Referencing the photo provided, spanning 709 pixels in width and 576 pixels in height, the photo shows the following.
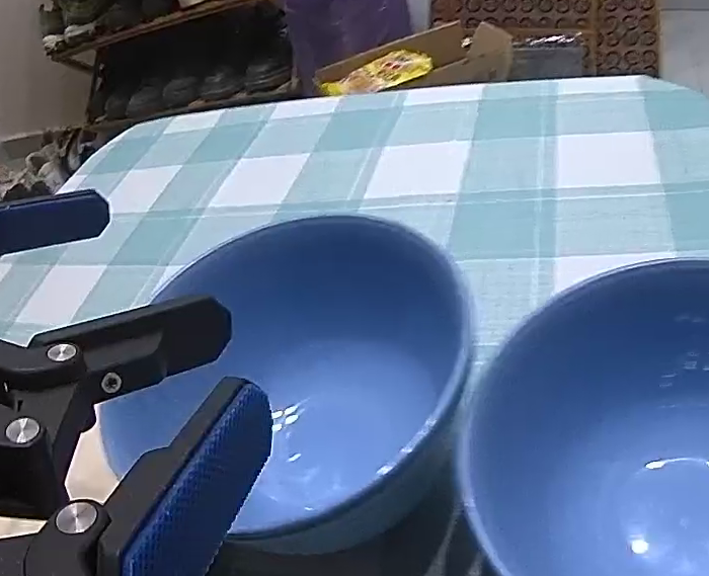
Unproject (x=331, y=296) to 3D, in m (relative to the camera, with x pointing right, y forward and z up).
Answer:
(-0.012, 0.324, -0.004)

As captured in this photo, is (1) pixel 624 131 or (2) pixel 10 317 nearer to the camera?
(1) pixel 624 131

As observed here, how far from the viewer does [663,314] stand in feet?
0.789

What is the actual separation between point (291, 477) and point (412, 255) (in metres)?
0.127

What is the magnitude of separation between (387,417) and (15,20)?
6.672 ft

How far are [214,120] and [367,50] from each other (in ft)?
1.790

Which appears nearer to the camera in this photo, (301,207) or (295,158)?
(301,207)

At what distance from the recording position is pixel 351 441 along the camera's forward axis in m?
0.302

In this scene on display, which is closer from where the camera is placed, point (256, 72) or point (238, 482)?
point (238, 482)

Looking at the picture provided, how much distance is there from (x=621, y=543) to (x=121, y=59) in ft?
5.291

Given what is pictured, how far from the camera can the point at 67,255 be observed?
553mm

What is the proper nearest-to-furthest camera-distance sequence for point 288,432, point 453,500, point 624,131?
point 453,500
point 288,432
point 624,131

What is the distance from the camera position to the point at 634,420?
0.822 feet

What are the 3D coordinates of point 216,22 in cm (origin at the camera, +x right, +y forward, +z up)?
(-36.3, 138.5, 61.5)

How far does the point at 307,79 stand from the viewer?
1161 millimetres

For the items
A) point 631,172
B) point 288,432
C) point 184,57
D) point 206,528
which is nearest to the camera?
point 206,528

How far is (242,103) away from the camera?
1.286 m

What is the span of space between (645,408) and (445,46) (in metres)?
1.004

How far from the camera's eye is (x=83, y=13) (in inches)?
49.21

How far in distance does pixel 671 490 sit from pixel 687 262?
0.100 m

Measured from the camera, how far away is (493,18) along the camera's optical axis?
118.5 centimetres

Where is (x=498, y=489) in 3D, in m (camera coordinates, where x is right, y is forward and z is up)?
(0.048, 0.208, -0.072)

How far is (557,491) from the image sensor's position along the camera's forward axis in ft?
0.774
